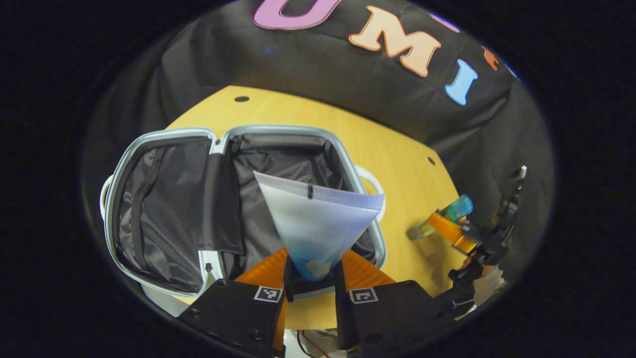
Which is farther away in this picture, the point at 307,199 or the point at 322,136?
the point at 322,136
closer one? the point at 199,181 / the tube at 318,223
the tube at 318,223
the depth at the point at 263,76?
452 millimeters
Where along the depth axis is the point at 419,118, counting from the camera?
546 millimeters
